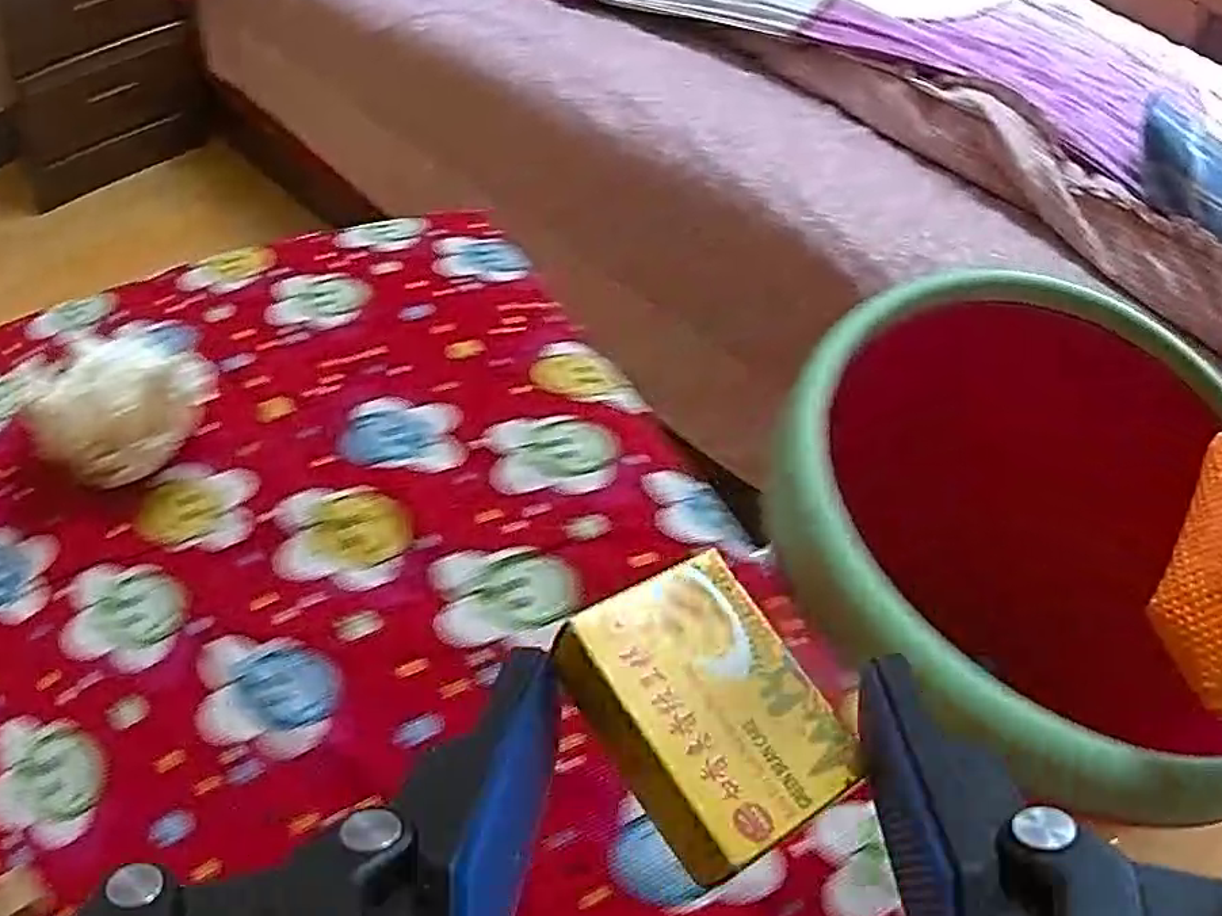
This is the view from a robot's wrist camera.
**Question:** What gripper opening do I need for the yellow box? Reply in plain English.
**Answer:** My estimate is 2.9 cm.

